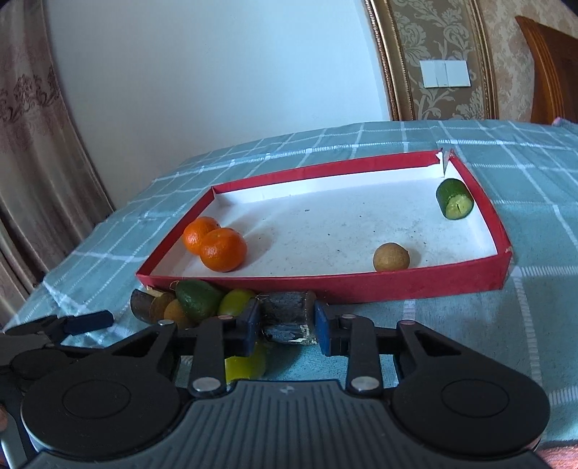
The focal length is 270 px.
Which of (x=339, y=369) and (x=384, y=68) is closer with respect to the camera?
(x=339, y=369)

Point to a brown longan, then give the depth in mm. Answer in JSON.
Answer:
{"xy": [175, 312], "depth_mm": 190}

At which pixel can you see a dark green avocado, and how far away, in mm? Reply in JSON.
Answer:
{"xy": [199, 299], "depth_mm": 179}

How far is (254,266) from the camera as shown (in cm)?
24.8

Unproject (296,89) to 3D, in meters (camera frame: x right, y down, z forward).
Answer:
(0.032, -0.492, 0.783)

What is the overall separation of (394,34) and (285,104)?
429 millimetres

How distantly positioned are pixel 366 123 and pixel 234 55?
524mm

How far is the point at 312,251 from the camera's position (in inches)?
9.53

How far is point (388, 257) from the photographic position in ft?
0.579

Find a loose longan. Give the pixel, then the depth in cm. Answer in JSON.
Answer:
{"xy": [391, 257], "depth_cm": 17.6}

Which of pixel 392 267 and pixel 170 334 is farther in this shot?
pixel 392 267

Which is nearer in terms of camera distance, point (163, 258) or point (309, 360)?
point (309, 360)

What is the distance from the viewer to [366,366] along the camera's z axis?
0.063 meters

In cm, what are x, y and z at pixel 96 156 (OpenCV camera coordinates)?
(-85.8, -37.9, 95.8)

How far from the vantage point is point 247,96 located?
0.810 m

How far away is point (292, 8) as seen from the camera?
618 millimetres

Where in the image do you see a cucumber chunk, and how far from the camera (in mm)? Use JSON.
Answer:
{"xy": [454, 199], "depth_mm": 202}

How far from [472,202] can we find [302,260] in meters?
0.165

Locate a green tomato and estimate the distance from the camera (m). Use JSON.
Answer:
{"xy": [237, 301], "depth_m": 0.176}

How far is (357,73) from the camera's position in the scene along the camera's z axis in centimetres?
72.7

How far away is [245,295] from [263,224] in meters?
0.136

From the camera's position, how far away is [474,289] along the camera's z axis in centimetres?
14.9

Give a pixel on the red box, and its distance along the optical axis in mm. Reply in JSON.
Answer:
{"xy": [415, 285], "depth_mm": 157}
